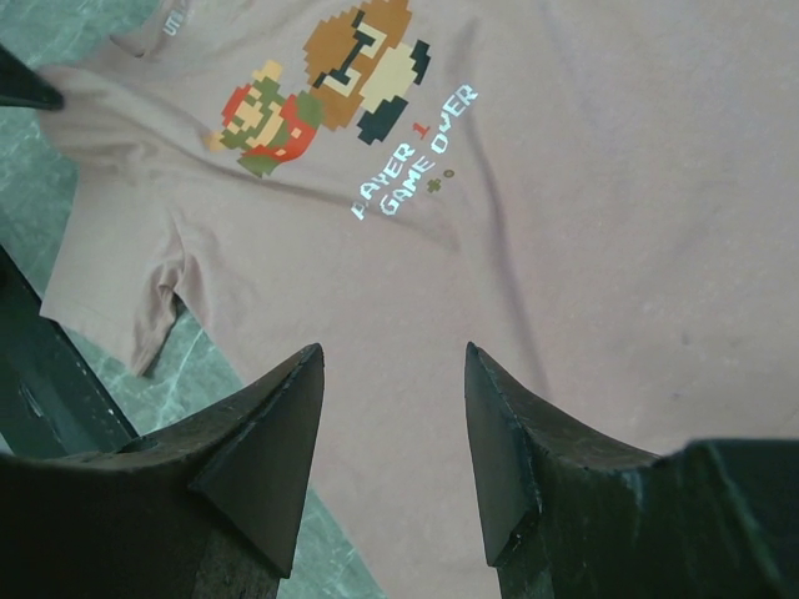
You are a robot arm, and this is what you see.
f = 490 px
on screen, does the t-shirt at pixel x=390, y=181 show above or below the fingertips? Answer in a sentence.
The t-shirt at pixel x=390, y=181 appears above the fingertips in the camera image.
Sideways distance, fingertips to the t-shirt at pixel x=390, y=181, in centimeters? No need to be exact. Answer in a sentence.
To line the gripper up with the t-shirt at pixel x=390, y=181, it needs to move 1 centimetre left.
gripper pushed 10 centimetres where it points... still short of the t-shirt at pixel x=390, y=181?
yes
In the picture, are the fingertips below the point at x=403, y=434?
No.
